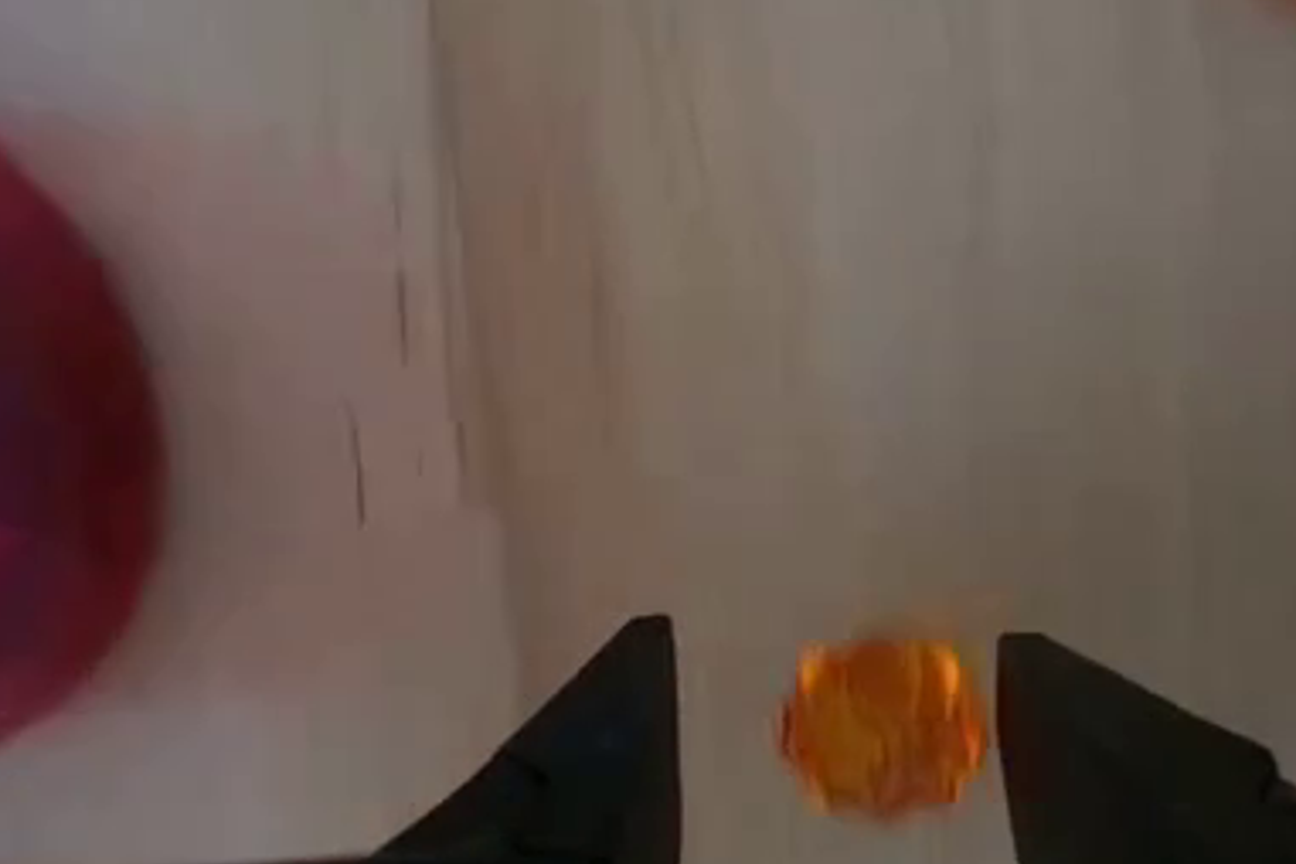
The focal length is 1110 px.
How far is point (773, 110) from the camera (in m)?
0.128
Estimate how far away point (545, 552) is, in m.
0.144
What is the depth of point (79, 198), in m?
0.157
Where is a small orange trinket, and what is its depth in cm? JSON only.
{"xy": [882, 716], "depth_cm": 13.0}
